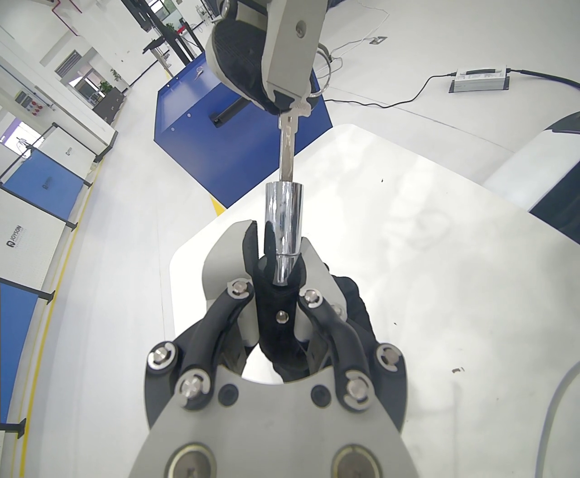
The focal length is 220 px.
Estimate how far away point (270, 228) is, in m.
0.104
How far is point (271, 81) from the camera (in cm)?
9.3
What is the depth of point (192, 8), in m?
4.411
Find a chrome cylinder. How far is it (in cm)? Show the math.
Location: (282, 194)
Endpoints: (283, 285), (284, 181)
Span in pixels = sqrt((284 - 283)^2 + (285 - 181)^2) = 104 px
Real span ≈ 5.0 cm
Distance from the camera = focal length * real span / span in pixels = 220 * 5.0 / 104 = 10.6 cm
